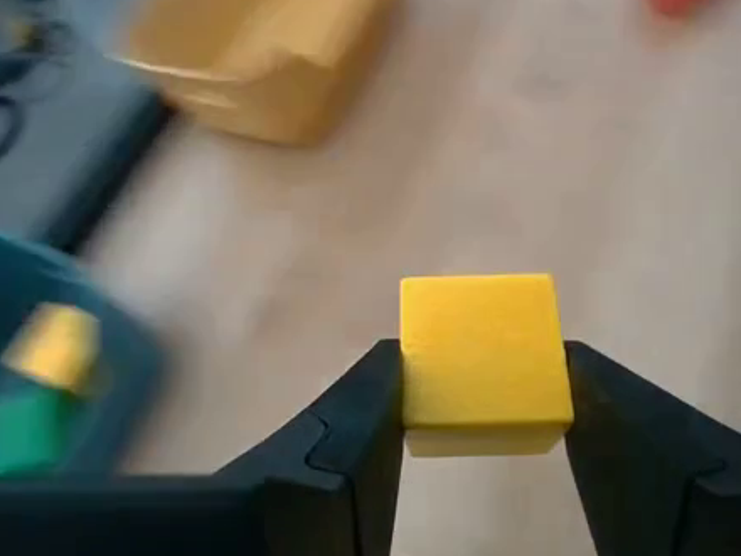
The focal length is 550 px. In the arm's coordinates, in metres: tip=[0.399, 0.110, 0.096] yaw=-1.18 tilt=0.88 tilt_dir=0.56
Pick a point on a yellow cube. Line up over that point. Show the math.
Yellow cube: at (484, 351)
Where the gripper would land: (480, 375)
Error right in the image ≈ 0.002 m
Error up in the image ≈ -0.001 m
Image right, in the arm's axes = (cos(yaw), sin(yaw)) = (cos(-1.18), sin(-1.18)) = (0.381, -0.925)
Image up, in the arm's axes = (-sin(yaw), cos(yaw)) = (0.925, 0.381)
Move = error right * image right + error up * image up = 0.002 * (0.381, -0.925) + (-0.001) * (0.925, 0.381) = (0.000, -0.002) m
Goal = tip + move = (0.399, 0.110) + (0.000, -0.002) = (0.399, 0.108) m
Length of the move = sqrt(0.000^2 + (-0.002)^2) = 0.002 m
Lined up to begin with (within 0.02 m)? 0.002 < 0.02, so yes
